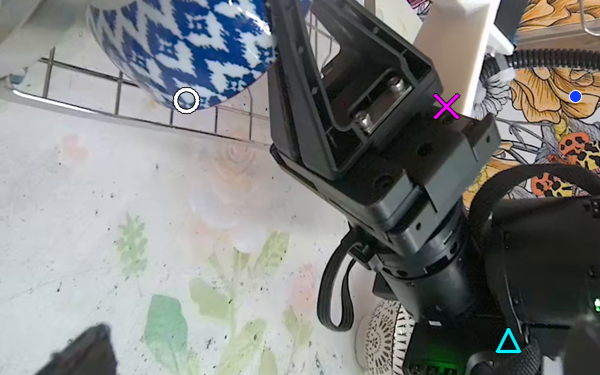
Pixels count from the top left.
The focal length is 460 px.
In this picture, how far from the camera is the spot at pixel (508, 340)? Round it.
From where the picture was taken, the spot at pixel (508, 340) is about 24 centimetres away.
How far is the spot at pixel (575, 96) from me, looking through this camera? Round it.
The distance between the lens and the spot at pixel (575, 96) is 80 centimetres.
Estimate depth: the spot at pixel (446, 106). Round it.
The spot at pixel (446, 106) appears at a camera distance of 21 centimetres.
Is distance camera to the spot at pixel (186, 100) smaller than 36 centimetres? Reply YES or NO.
YES
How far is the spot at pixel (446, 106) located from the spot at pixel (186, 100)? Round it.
The segment joining the spot at pixel (446, 106) and the spot at pixel (186, 100) has a length of 12 centimetres.
